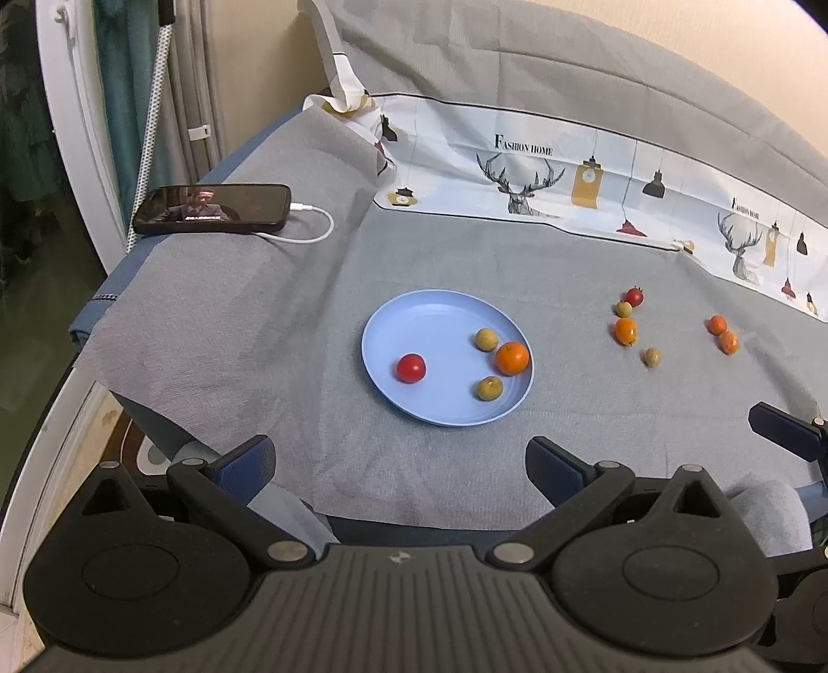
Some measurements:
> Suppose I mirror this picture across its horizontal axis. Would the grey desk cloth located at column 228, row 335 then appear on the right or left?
Left
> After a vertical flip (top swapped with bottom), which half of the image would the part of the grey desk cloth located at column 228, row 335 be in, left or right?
Left
